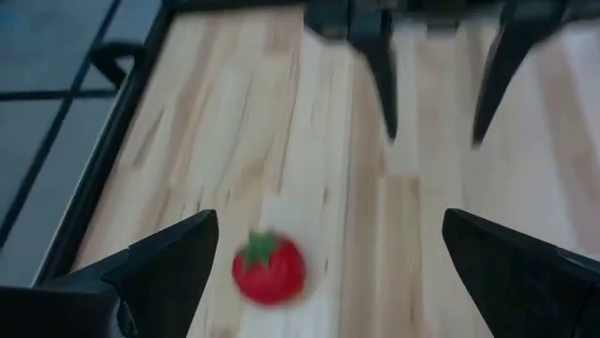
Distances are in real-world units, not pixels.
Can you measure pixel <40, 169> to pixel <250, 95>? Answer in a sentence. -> In the real scene, pixel <40, 169> and pixel <250, 95> are separated by 1778 mm, point to point.
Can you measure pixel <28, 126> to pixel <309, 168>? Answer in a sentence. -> In the real scene, pixel <28, 126> and pixel <309, 168> are separated by 2148 mm, point to point.
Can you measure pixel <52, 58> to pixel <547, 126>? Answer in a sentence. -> In the real scene, pixel <52, 58> and pixel <547, 126> are separated by 2637 mm, point to point.
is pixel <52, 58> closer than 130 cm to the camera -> no
